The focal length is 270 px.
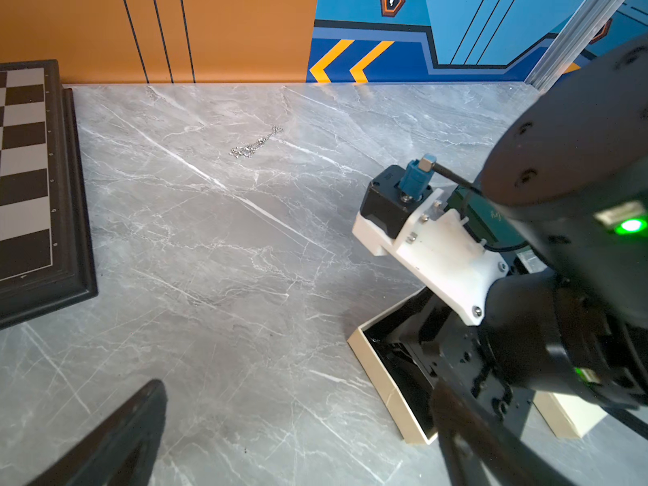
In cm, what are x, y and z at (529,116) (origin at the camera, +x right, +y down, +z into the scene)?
(8.2, -4.8, 11.7)

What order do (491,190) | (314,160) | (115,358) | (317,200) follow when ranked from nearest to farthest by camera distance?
(491,190) → (115,358) → (317,200) → (314,160)

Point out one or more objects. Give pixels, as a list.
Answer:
- loose chain (260, 142)

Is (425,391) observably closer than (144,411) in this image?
No

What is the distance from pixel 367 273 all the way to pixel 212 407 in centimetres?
18.3

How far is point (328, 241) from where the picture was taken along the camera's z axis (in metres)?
0.308

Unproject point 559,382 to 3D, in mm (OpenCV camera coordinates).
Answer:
(109, 61, 138)

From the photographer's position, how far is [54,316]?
20.7cm

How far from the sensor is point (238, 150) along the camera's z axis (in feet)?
1.163

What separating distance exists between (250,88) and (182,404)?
0.428 meters

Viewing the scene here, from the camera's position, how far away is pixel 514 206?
0.311ft

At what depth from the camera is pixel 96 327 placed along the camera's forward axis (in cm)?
21.0

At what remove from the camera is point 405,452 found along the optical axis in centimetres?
21.9

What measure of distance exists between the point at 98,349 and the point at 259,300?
0.132m

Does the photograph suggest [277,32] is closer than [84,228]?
No

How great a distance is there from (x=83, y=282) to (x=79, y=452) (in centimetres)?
21.5

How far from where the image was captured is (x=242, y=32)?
16.42 inches

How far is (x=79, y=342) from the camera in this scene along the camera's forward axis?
202 mm
